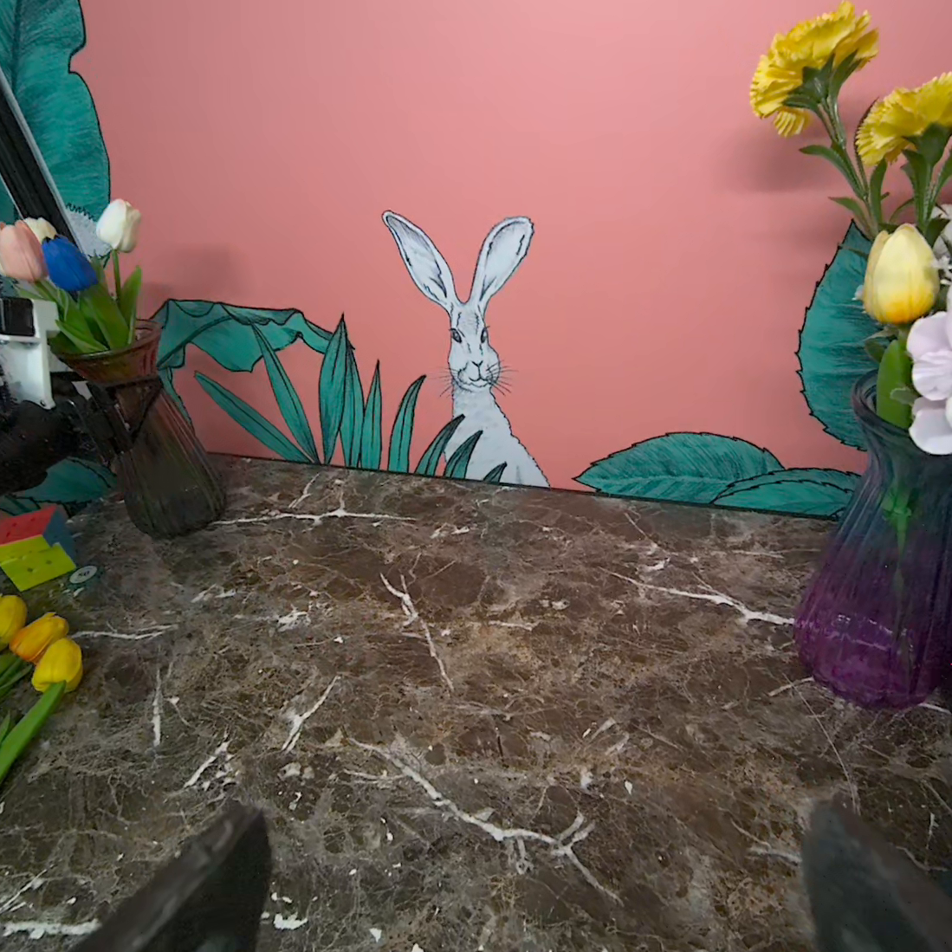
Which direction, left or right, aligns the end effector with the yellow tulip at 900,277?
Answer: Right
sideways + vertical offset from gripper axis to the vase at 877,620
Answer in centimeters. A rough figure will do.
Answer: 24 cm right; 17 cm down
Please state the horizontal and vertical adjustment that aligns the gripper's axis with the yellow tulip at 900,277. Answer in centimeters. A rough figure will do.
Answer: 18 cm right; 5 cm up
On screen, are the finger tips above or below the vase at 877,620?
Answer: Below
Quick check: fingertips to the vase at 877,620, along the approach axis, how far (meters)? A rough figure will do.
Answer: 0.27 m
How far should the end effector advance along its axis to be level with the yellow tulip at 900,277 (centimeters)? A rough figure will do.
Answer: 25 cm
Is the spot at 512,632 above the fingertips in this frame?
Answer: Yes
